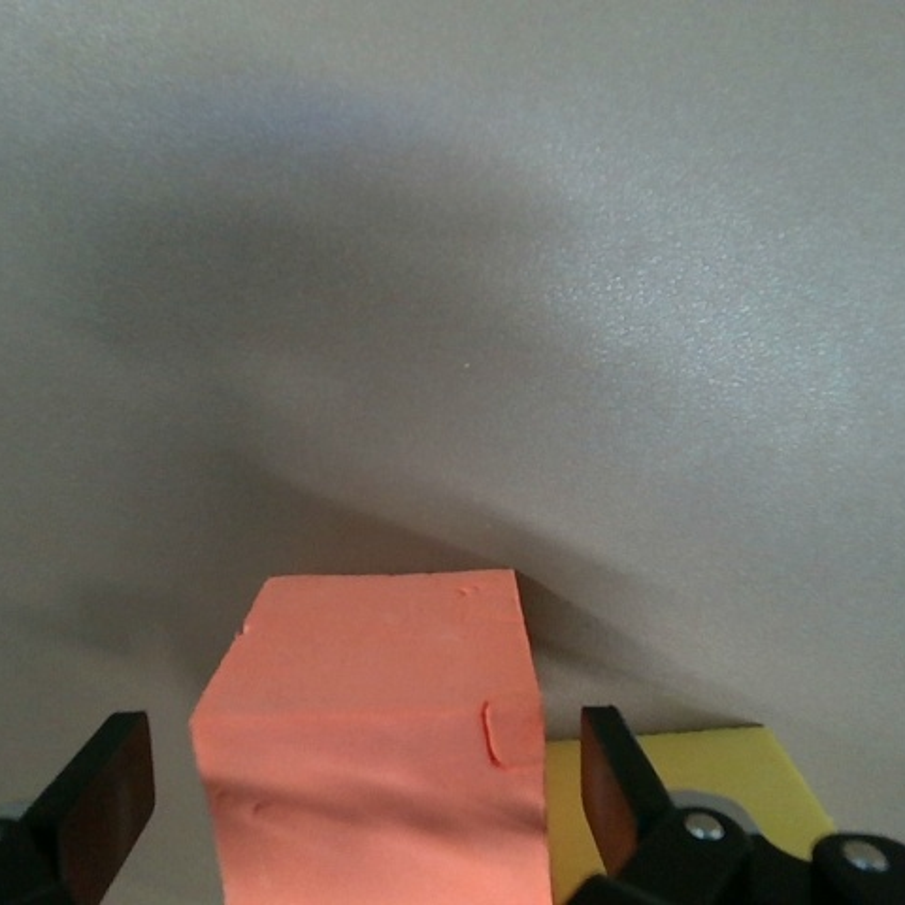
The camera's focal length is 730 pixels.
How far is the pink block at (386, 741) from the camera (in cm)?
12.6
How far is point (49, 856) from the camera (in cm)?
11.0
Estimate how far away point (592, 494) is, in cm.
17.2
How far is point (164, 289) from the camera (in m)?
0.167
